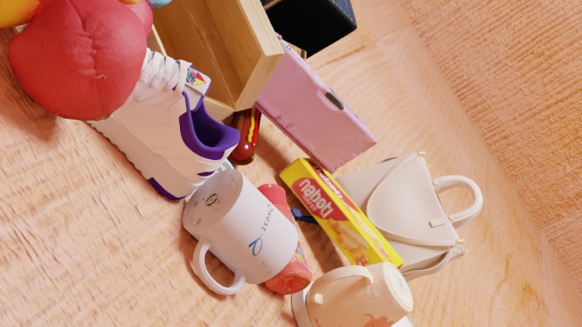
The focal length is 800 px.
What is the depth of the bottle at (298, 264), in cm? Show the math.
Opposite edges: (278, 185), (285, 295)
True size ≈ 13.3 cm
Size in the image = sqrt((285 - 278)^2 + (295 - 185)^2) = 110 px
Depth = focal length * true size / size in the image = 800 * 13.3 / 110 = 96.7 cm
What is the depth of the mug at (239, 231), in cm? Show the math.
Opposite edges: (189, 196), (272, 277)
True size ≈ 12.4 cm
Size in the image = sqrt((272 - 189)^2 + (277 - 196)^2) = 116 px
Depth = focal length * true size / size in the image = 800 * 12.4 / 116 = 85.5 cm
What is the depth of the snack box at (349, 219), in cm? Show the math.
Opposite edges: (303, 157), (397, 267)
True size ≈ 20.3 cm
Size in the image = sqrt((397 - 303)^2 + (267 - 157)^2) = 145 px
Depth = focal length * true size / size in the image = 800 * 20.3 / 145 = 112.0 cm
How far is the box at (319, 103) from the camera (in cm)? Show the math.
Opposite edges: (279, 41), (376, 143)
True size ≈ 19.1 cm
Size in the image = sqrt((376 - 279)^2 + (143 - 41)^2) = 141 px
Depth = focal length * true size / size in the image = 800 * 19.1 / 141 = 108.4 cm
